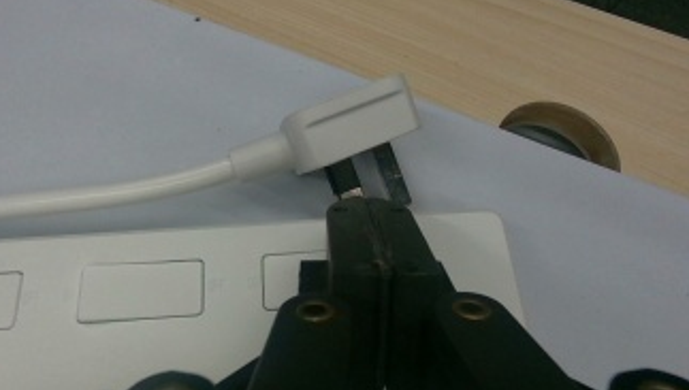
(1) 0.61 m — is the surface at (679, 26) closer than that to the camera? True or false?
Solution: false
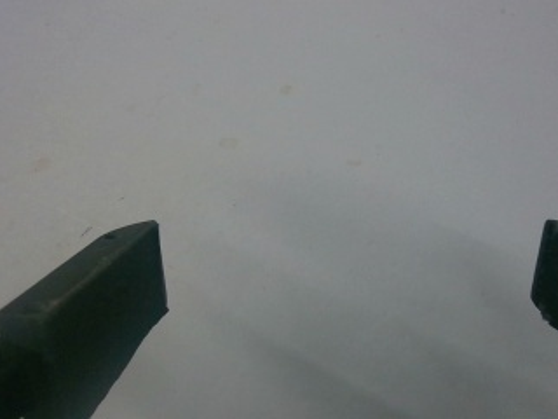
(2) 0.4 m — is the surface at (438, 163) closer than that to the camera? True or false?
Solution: true
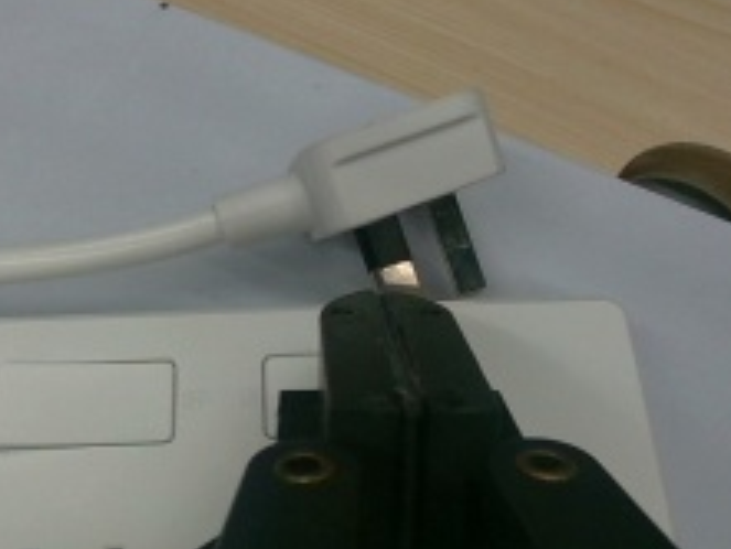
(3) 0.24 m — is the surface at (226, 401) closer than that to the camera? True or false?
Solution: true
